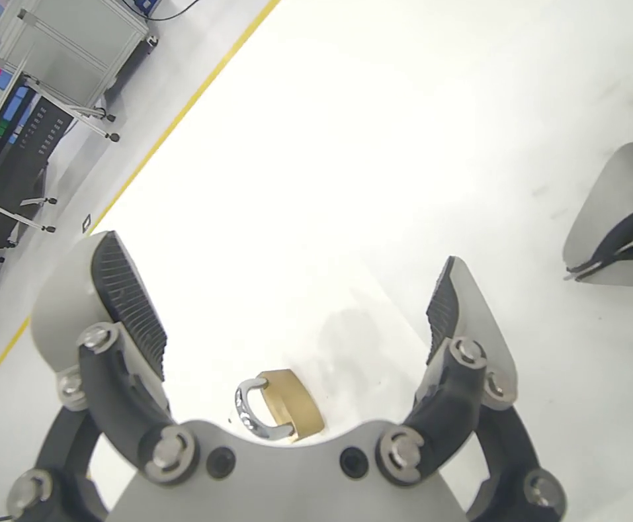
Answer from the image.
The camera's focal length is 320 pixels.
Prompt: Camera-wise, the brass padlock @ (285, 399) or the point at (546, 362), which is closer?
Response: Depth-wise, of the brass padlock @ (285, 399) and the point at (546, 362), the nearer is the point at (546, 362).

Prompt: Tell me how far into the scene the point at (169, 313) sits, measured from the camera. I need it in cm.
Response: The range from the camera to the point at (169, 313) is 30.9cm.

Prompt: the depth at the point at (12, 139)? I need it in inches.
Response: The point at (12, 139) lies at roughly 76.7in from the camera.

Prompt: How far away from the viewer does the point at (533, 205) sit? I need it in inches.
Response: The z-distance from the camera to the point at (533, 205) is 7.0in.

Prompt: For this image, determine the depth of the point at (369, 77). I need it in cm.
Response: The range from the camera to the point at (369, 77) is 25.4cm.

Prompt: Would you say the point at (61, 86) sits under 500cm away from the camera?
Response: Yes

